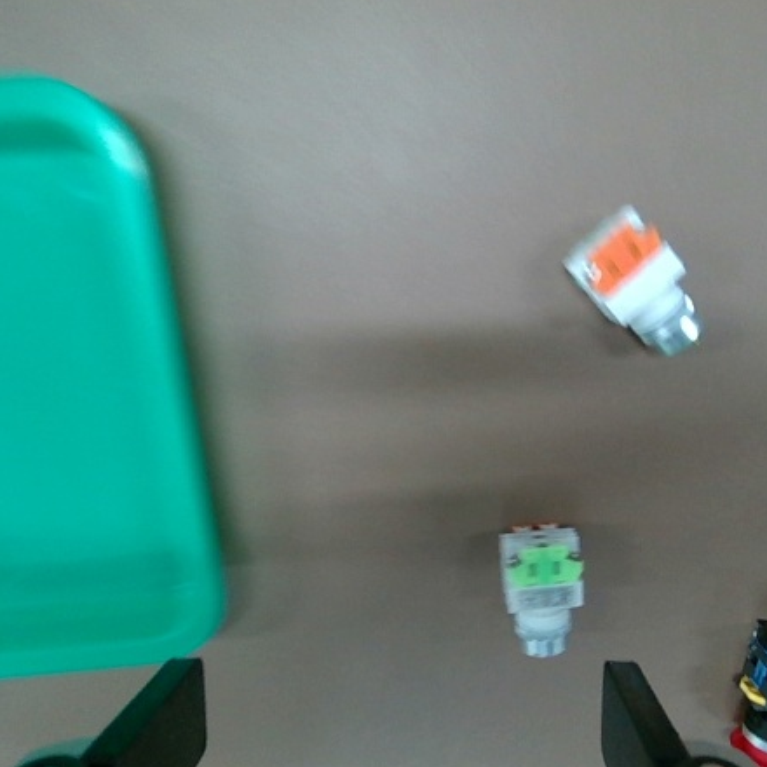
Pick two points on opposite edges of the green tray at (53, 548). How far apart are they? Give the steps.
Physical span: about 26.8 cm
Edge pixels: (54, 81), (54, 670)
Apparent span = 670 - 81 = 589 px
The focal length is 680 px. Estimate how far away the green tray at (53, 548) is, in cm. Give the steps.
Distance = focal length * physical span / apparent span = 680 * 26.8 / 589 = 30.9 cm
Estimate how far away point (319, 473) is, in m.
0.339
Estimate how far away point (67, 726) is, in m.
0.373
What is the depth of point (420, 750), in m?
0.390
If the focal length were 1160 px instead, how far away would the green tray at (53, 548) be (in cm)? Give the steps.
Distance = focal length * physical span / apparent span = 1160 * 26.8 / 589 = 52.8 cm
